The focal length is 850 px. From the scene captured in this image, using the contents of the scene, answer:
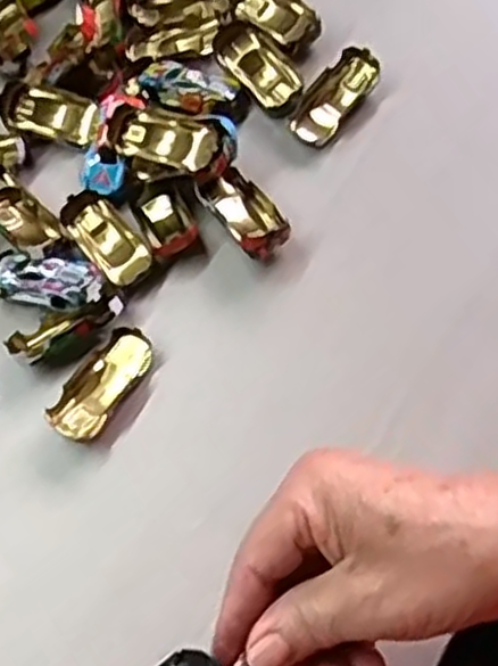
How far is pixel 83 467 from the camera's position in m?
0.439

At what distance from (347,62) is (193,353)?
19.6cm

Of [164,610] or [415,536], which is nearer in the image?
[415,536]

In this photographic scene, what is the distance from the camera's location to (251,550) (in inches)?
12.29

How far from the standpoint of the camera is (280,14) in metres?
0.513

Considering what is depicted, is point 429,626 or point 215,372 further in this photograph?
point 215,372

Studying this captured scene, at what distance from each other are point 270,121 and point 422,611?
0.993 ft

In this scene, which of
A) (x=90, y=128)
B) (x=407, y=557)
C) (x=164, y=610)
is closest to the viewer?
(x=407, y=557)

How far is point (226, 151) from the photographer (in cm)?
45.5

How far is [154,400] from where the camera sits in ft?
1.464

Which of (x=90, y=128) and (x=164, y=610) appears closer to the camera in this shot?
(x=164, y=610)

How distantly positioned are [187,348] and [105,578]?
0.121m

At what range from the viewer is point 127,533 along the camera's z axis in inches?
17.14

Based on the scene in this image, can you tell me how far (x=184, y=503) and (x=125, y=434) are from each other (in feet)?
0.153

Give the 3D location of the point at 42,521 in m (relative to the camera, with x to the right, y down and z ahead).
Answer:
(-0.103, 0.094, 0.433)

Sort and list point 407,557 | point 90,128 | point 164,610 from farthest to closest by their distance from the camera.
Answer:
point 90,128 > point 164,610 > point 407,557

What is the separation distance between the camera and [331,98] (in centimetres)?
48.8

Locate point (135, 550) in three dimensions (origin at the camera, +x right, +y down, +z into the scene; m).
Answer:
(-0.057, 0.108, 0.435)

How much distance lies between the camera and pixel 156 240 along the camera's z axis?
0.473m

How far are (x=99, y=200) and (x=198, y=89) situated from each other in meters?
0.089

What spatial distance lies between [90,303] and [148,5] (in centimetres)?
21.2

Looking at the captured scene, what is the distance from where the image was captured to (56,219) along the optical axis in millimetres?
478

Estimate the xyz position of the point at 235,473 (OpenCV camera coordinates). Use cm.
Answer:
(-0.7, 7.1, 44.0)
